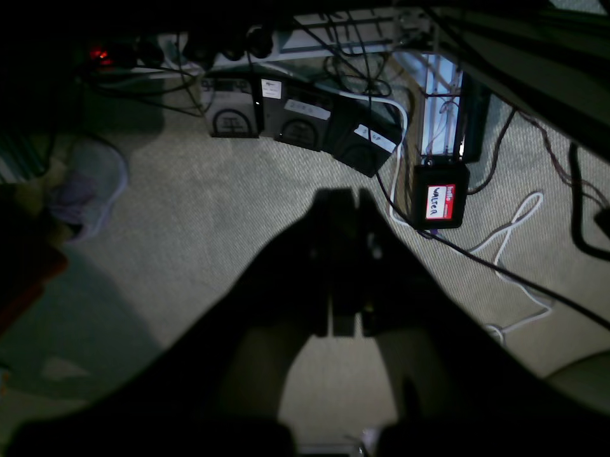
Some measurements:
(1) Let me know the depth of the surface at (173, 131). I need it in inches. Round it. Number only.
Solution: 24
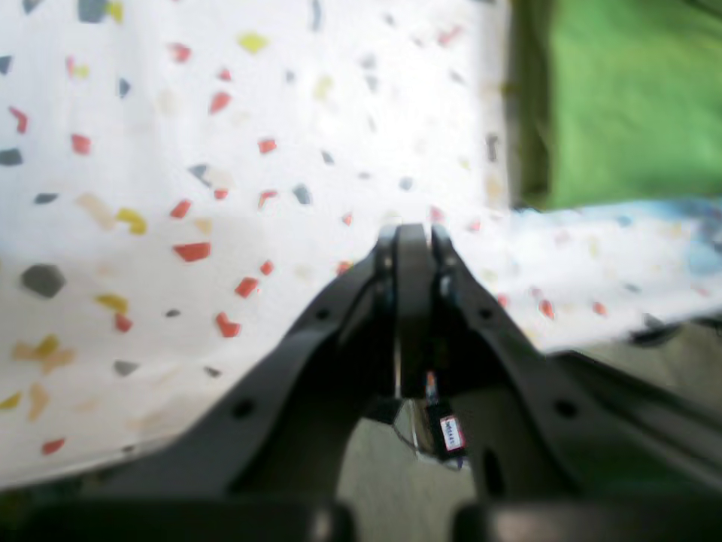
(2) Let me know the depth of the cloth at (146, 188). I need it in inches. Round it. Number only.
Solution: 7
